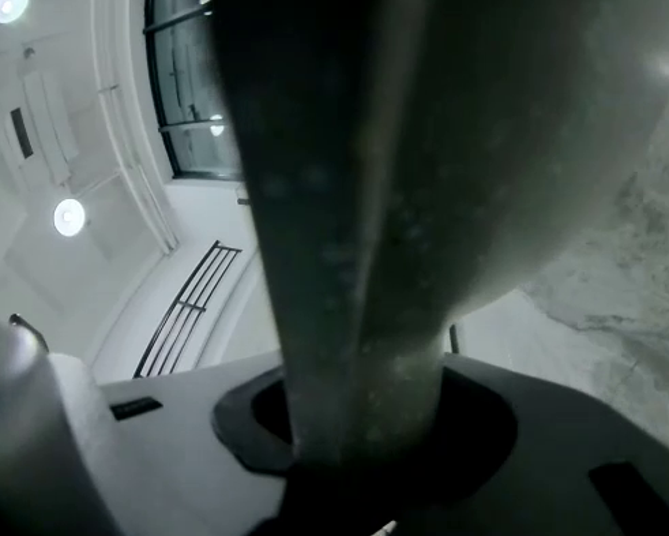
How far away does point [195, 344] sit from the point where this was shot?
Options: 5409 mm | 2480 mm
2480 mm
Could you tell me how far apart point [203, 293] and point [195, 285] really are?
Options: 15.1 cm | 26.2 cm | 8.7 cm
26.2 cm
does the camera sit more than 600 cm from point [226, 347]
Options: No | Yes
No
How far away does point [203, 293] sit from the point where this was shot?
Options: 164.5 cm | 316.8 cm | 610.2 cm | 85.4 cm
316.8 cm
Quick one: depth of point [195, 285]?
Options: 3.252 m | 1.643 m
3.252 m
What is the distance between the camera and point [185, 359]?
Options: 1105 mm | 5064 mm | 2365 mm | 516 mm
2365 mm
